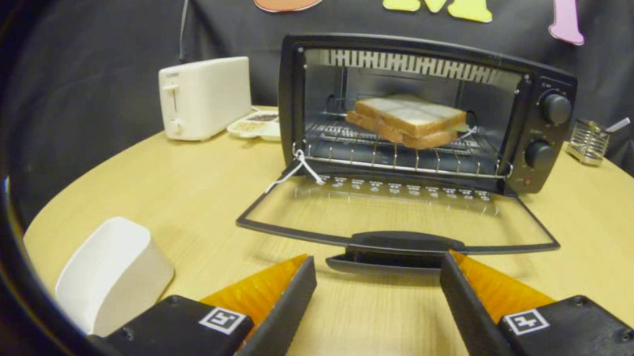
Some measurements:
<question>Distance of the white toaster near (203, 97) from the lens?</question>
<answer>40.7 cm.</answer>
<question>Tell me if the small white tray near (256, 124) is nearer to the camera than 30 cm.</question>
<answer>No.</answer>
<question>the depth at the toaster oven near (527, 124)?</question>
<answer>20.2 cm.</answer>
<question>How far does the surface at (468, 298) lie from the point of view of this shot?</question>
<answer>8.5 cm.</answer>
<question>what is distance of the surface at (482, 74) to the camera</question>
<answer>21.8 cm.</answer>
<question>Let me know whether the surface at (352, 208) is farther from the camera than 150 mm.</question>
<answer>Yes.</answer>
